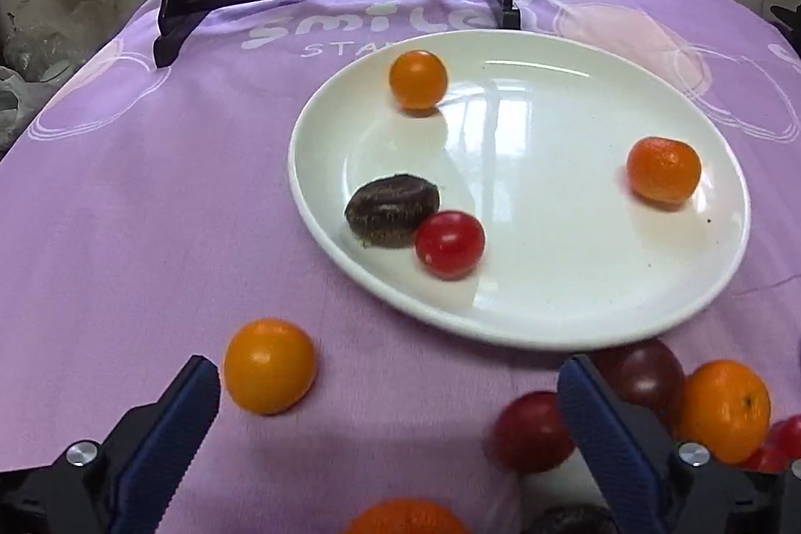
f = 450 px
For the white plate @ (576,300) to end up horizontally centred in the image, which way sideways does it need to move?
left
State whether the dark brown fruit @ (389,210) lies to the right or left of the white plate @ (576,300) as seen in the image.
left
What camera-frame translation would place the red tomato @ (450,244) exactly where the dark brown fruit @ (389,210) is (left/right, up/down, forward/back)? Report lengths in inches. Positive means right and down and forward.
(-1.0, -0.6, 0.5)
